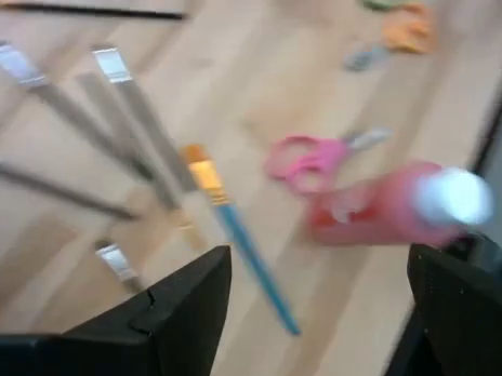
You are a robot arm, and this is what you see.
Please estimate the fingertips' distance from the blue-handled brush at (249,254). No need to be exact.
8 in
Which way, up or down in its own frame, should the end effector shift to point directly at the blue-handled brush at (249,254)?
down
